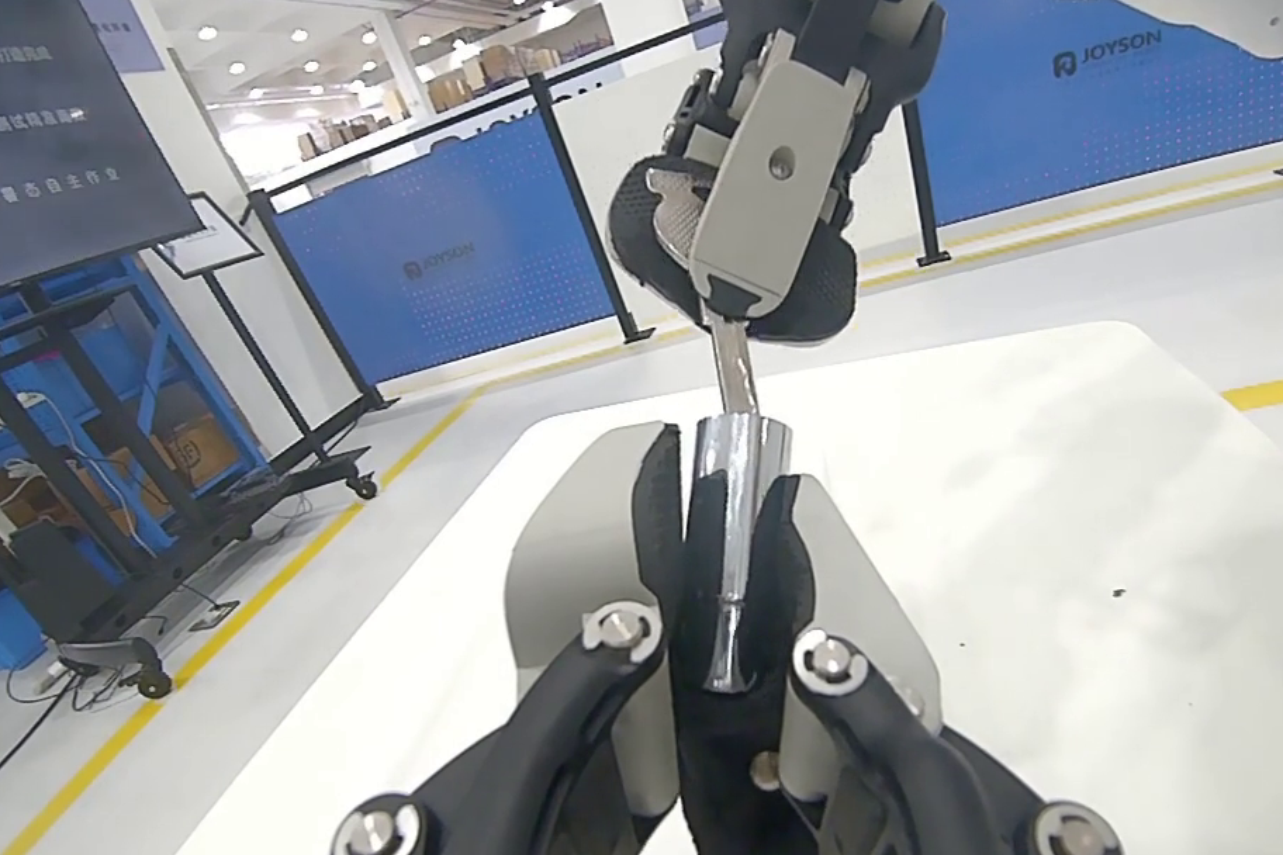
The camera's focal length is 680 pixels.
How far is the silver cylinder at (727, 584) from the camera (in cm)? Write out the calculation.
Physical span ≈ 5.1 cm
Endpoints: (716, 690), (747, 414)
Span in the image = √((747 - 716)² + (690 - 414)²) = 278 px
Distance from the camera = focal length × physical span / span in the image = 680 × 5.1 / 278 = 12.5 cm
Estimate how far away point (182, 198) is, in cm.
214.3
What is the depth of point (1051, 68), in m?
2.45
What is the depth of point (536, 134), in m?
2.83
